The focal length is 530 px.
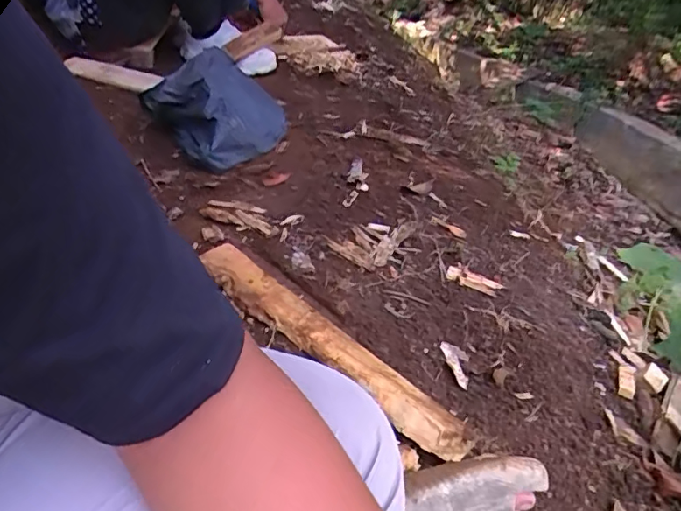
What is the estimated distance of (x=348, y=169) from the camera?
107.7cm

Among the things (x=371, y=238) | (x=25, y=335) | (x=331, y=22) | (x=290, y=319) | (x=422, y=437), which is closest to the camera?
(x=25, y=335)

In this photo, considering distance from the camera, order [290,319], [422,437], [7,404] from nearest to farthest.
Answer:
[7,404] < [422,437] < [290,319]

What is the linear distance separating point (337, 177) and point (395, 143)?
26.4 centimetres

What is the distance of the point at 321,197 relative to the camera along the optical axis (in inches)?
38.25

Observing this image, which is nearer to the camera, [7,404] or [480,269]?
[7,404]

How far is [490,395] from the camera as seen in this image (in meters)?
0.684

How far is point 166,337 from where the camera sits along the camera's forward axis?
0.854 ft

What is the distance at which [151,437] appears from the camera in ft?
0.926

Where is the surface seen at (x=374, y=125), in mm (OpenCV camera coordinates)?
(85, -329, 1332)

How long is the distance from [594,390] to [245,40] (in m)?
1.207

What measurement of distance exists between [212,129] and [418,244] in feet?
1.483

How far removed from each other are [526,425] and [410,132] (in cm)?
85.7

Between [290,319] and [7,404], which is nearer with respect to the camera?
[7,404]

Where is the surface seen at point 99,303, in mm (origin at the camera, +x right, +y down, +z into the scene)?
(-110, 22, 241)

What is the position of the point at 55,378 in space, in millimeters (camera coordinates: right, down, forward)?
(-134, 58, 247)

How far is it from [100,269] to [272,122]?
0.947 metres

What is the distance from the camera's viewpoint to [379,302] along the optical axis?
0.768 m

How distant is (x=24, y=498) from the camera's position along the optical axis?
12.36 inches

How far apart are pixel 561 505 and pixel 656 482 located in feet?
0.545

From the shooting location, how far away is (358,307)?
0.741 m

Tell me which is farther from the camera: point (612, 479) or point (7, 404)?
point (612, 479)

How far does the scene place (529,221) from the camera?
4.066 feet
